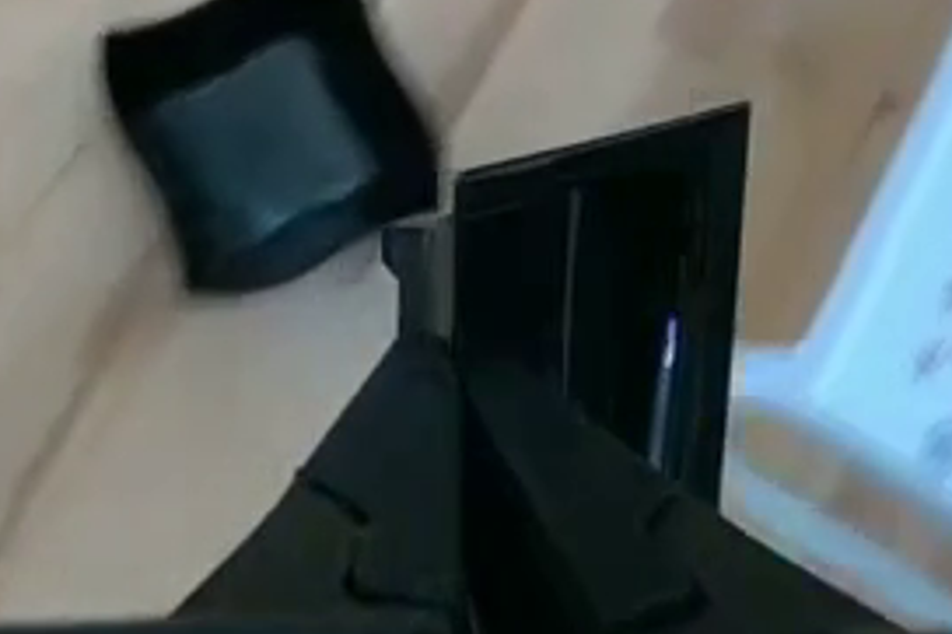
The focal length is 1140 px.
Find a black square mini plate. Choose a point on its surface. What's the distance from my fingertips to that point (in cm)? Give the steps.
Where the fingertips would meet: pixel (468, 394), depth ≈ 11.0 cm
Black square mini plate: pixel (264, 110), depth ≈ 35.8 cm
Forward = object depth - fingertip depth = 35.8 - 11.0 = 24.8 cm
Right of the fingertips ≈ -4.1 cm
Down from the fingertips ≈ -4.6 cm
Distance = sqrt(forward^2 + right^2 + down^2) = sqrt(24.8^2 + (-4.1)^2 + (-4.6)^2) = 25.6 cm
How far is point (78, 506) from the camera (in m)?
0.345
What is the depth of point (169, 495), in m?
0.351
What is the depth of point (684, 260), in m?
0.130
